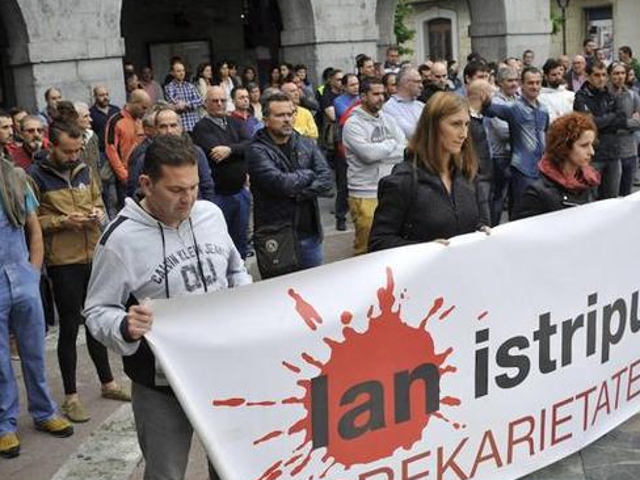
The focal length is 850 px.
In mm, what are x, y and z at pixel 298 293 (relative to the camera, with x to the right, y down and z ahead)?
(-82, 200, 3180)

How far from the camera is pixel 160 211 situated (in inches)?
118

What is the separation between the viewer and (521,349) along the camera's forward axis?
3755 mm

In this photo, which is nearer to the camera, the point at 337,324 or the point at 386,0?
the point at 337,324

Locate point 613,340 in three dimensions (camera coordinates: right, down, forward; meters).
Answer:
(1.41, 0.48, 4.09)

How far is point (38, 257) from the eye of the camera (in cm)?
457

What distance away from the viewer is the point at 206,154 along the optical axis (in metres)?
7.04

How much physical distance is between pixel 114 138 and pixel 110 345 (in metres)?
5.44

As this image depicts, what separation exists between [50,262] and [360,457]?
2457 mm

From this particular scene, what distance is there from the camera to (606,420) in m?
4.20

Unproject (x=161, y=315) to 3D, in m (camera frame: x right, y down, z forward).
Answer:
(-0.54, 0.26, 2.90)

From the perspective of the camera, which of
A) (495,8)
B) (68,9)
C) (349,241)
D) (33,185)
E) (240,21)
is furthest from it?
(240,21)

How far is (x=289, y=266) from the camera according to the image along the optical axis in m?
5.23

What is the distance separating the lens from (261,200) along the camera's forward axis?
5.76m

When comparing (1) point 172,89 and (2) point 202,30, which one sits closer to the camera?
(1) point 172,89

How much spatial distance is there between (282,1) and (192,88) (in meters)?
2.80

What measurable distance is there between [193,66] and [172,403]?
16.2 meters

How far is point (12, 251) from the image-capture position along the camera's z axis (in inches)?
173

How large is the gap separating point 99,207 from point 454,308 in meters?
2.47

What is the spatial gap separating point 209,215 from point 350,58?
11.4 metres

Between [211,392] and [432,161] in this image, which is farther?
[432,161]

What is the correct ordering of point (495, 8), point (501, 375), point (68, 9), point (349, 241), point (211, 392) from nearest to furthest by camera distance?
point (211, 392) → point (501, 375) → point (349, 241) → point (68, 9) → point (495, 8)

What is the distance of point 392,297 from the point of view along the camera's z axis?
3351 mm
